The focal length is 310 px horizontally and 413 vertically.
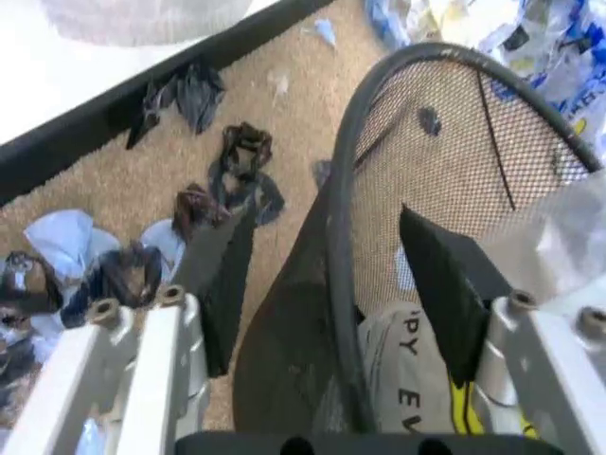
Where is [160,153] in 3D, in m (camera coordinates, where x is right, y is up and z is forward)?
(-0.170, 0.071, 0.369)

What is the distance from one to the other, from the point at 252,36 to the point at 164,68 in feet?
0.52

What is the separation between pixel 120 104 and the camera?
12.78 inches

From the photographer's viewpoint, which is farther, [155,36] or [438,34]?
[438,34]

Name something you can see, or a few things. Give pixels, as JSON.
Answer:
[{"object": "trash bin", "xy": [445, 190]}]

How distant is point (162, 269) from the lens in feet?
1.07

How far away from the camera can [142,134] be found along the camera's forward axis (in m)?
0.35

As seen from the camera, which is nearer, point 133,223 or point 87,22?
point 87,22

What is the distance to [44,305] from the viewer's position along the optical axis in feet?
0.90

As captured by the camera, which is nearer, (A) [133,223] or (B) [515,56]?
(A) [133,223]

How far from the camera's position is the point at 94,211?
31.8 centimetres

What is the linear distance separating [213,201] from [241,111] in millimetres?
121

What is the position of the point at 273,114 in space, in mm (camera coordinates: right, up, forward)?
(-43, 132, 461)

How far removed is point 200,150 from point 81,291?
17.8cm

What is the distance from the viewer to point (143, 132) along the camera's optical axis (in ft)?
1.15

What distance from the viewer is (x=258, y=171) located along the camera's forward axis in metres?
0.42

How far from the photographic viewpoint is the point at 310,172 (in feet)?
1.50

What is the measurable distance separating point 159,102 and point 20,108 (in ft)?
0.41
